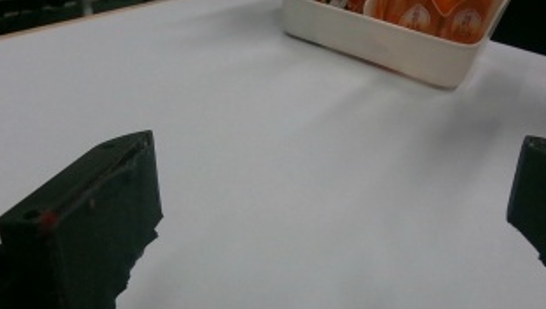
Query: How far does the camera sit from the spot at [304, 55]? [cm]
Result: ~41.0cm
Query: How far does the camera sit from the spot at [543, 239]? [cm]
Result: ~8.0cm
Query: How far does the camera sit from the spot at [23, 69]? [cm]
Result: ~33.8cm
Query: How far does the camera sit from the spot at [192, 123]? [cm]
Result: ~29.6cm
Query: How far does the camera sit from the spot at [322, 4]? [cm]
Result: ~39.2cm
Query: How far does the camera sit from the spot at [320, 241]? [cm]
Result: ~21.7cm
